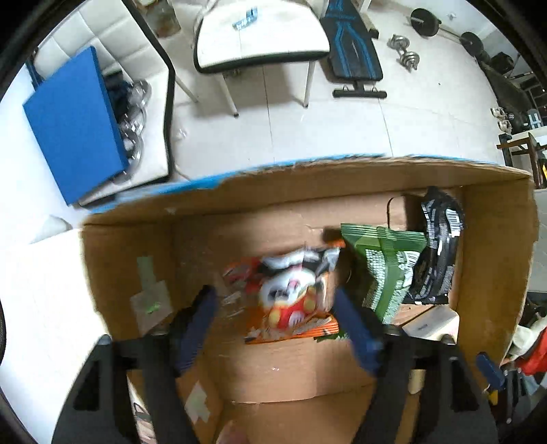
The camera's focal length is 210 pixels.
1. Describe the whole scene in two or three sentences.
An open cardboard box holds several items, including an orange packet, a green packet and a black one. Dark, blurry gripper fingers reach in from the bottom of the view. Beyond the box is a pale tiled floor with a white-seated chair, a blue object and some dumbbells.
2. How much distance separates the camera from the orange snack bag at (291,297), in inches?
The camera is 5.2 inches from the orange snack bag at (291,297).
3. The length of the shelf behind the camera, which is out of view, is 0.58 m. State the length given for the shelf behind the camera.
0.58 m
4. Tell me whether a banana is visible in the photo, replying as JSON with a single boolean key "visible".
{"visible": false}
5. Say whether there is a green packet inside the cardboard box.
Yes, there is.
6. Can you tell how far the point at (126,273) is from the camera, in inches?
Close to 4.4 inches.
